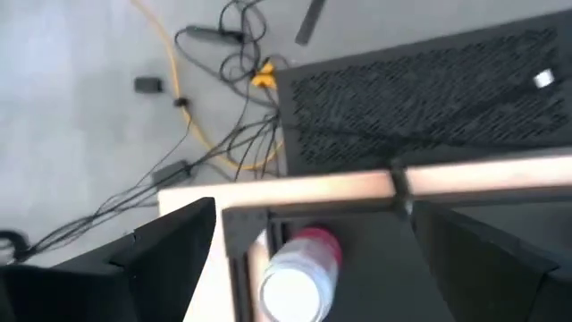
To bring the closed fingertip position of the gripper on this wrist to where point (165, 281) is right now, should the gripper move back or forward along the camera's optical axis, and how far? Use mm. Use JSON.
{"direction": "back", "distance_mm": 37}

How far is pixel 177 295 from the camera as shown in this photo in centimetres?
7.9

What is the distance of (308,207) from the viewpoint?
335 millimetres

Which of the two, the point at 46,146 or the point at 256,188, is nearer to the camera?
the point at 256,188

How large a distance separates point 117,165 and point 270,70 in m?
0.87

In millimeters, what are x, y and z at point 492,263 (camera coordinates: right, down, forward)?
(50, 24, 70)

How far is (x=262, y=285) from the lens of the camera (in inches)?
9.42

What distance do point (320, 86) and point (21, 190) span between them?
5.900ft

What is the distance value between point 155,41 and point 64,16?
56.3 centimetres

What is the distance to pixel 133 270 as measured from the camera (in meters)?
0.06

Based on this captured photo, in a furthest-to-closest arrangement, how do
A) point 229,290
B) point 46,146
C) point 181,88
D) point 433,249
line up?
1. point 46,146
2. point 181,88
3. point 229,290
4. point 433,249

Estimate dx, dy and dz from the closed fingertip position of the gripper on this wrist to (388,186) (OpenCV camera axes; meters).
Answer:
(0.102, 0.006, 0.217)

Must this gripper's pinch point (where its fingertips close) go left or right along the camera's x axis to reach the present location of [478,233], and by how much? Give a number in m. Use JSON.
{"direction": "right", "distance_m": 0.040}

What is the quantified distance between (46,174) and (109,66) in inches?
26.43

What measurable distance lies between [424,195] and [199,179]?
41.77 inches

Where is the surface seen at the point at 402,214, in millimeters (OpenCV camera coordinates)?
(120, 53, 305)

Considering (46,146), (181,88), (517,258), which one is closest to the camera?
(517,258)

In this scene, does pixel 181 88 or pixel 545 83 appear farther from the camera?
pixel 181 88

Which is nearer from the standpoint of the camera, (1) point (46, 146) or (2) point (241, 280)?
(2) point (241, 280)

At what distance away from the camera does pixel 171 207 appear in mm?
402

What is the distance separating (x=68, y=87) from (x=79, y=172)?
1.392ft

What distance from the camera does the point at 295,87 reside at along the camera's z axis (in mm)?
603

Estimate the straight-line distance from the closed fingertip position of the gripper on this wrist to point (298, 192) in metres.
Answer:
0.24

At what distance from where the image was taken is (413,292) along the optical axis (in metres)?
0.33

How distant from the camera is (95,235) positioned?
1.42 metres

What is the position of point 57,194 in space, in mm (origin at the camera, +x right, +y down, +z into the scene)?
(-1187, 157, 1469)

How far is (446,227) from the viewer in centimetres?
8.6
